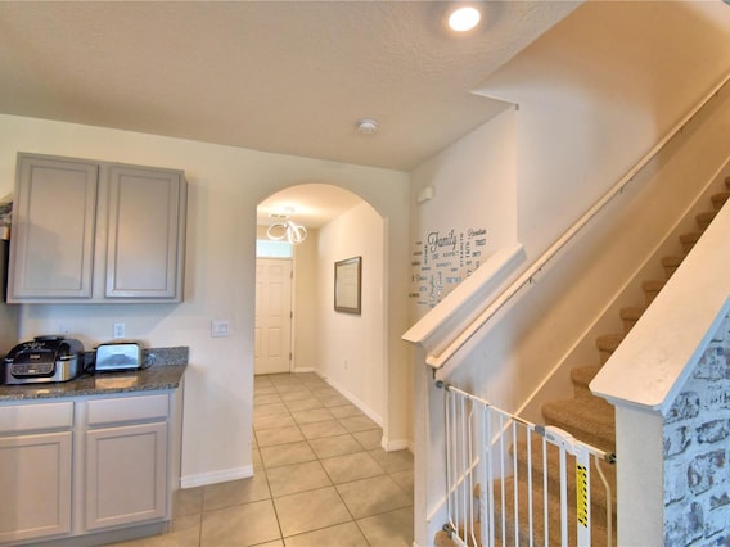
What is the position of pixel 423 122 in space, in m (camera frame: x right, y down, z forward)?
(0.39, -1.01, 2.45)

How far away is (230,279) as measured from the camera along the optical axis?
2.87 metres

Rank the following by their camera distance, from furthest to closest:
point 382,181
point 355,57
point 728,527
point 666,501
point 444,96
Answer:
point 382,181, point 444,96, point 355,57, point 728,527, point 666,501

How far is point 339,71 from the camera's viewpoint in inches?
74.4

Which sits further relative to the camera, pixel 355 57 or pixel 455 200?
pixel 455 200

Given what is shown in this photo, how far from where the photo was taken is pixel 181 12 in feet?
4.97

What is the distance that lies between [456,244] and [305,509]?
2088mm

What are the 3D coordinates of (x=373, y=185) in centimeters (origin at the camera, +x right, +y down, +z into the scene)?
(8, -80, 336)

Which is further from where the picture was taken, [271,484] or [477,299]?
[271,484]

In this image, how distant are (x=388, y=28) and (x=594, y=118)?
1665 millimetres

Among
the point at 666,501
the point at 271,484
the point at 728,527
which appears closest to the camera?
the point at 666,501

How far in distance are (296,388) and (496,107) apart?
453cm

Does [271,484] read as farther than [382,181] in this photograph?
No

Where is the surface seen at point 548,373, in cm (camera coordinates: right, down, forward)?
(117, 63, 231)

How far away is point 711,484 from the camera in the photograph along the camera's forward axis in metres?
1.19

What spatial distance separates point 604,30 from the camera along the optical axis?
247cm

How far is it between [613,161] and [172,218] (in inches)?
119

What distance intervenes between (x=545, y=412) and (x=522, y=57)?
2149mm

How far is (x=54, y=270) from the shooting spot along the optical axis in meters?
2.26

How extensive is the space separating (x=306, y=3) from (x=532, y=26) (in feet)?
3.11

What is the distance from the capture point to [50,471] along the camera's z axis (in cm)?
200

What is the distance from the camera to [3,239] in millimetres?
2197

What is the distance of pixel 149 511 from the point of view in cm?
214
